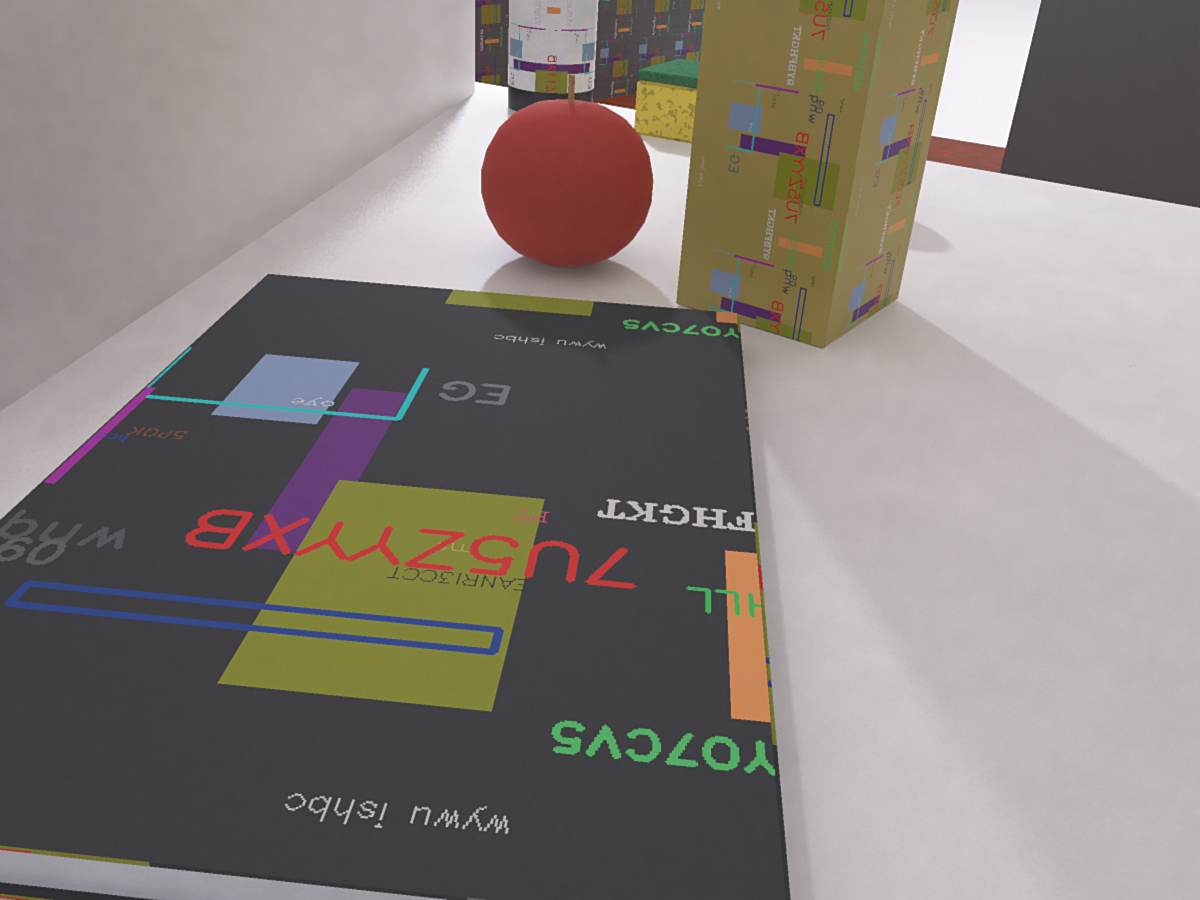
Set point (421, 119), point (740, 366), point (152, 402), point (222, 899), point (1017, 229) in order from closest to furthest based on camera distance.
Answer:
point (222, 899) < point (152, 402) < point (740, 366) < point (1017, 229) < point (421, 119)

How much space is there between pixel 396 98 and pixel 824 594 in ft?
1.480

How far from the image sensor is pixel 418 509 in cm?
24.4

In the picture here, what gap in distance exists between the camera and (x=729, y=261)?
38.2 centimetres

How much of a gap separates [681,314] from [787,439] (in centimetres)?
7.2

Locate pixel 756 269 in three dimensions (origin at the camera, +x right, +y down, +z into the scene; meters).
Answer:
(0.056, -0.065, 0.377)

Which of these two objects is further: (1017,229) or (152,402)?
(1017,229)

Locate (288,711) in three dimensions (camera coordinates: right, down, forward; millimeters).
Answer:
(-55, 46, 184)

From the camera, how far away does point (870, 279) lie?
38.8 cm

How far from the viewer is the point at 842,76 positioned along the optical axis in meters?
0.333

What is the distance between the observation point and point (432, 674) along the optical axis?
0.195 meters

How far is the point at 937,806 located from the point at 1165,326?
29.9cm

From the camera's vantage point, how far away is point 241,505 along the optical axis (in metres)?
0.241

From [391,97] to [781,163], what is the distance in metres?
0.306

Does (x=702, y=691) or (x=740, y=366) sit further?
(x=740, y=366)

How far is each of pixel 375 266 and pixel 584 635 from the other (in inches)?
10.12

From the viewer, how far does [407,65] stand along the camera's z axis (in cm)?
60.4

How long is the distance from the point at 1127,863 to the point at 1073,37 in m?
1.822

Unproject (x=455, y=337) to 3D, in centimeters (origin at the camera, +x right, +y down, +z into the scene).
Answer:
(-4.6, -3.6, 33.3)

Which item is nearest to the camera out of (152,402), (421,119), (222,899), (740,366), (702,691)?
(222,899)

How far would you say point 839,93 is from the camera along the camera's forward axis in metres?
0.335

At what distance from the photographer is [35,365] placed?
1.022 feet

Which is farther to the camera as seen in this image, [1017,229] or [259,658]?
[1017,229]
